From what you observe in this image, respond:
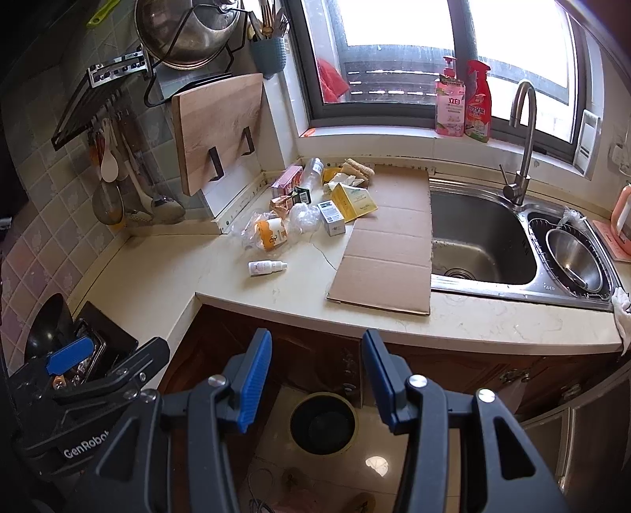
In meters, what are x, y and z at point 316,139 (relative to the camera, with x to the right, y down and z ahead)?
(0.002, -0.427, 0.705)

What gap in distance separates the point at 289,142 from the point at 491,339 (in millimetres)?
745

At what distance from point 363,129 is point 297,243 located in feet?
1.574

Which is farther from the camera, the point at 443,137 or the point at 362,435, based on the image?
the point at 362,435

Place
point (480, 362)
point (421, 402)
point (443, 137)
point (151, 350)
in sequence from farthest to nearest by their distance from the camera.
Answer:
point (443, 137), point (480, 362), point (151, 350), point (421, 402)

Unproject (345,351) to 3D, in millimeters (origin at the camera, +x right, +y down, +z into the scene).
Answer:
(55, 149, 428)

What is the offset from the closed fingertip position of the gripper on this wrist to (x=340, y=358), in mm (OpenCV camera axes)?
(48, 144, 343)

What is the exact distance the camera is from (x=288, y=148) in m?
0.700

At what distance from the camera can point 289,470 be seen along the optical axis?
2.475ft

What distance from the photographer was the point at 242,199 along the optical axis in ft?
2.136

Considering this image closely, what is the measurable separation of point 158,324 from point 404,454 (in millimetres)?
988

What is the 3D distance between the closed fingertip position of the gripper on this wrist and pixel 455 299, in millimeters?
316

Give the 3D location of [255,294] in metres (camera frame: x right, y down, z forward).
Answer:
(-0.110, 0.042, 0.432)

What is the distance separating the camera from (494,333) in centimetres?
29.0

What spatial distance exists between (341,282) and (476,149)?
2.000ft

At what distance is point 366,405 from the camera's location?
0.862 metres

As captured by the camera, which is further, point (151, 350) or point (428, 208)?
point (428, 208)

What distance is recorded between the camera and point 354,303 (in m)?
0.374

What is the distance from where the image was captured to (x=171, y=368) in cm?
41.6

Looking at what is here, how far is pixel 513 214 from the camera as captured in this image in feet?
1.616

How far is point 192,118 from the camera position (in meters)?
0.339

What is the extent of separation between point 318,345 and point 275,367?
372mm

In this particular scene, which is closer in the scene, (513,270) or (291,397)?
(513,270)

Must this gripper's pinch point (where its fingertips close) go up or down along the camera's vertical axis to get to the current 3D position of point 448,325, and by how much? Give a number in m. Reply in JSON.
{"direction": "down", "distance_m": 0.046}

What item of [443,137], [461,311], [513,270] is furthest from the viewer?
[443,137]

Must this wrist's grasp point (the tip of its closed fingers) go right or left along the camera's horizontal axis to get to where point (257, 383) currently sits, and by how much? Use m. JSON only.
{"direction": "left", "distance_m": 0.026}

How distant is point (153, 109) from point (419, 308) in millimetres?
668
